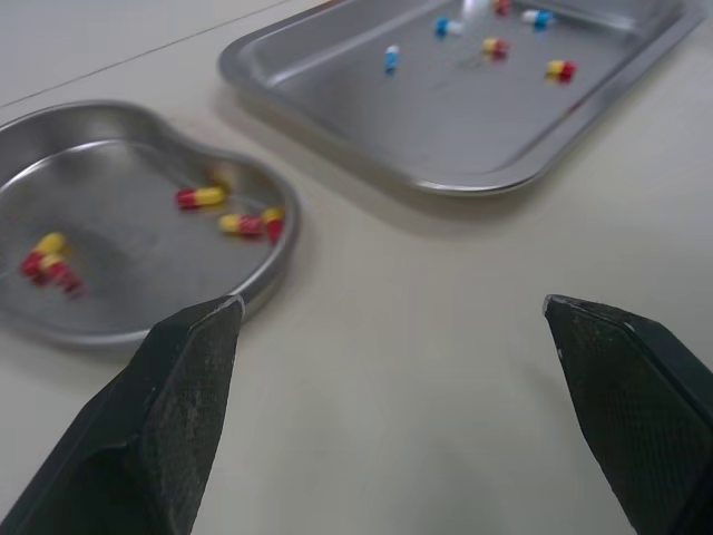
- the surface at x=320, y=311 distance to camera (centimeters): 16.6
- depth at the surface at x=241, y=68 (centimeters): 26.1
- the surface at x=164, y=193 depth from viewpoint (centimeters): 20.7
